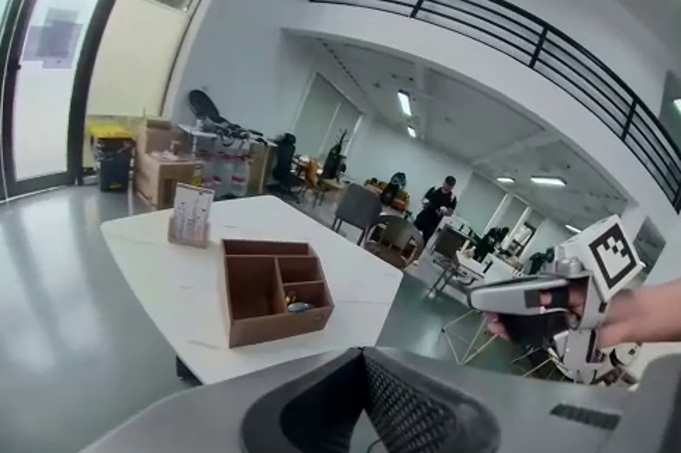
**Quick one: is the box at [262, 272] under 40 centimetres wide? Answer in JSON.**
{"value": true}

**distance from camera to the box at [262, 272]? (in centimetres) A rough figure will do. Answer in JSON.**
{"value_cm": 39}

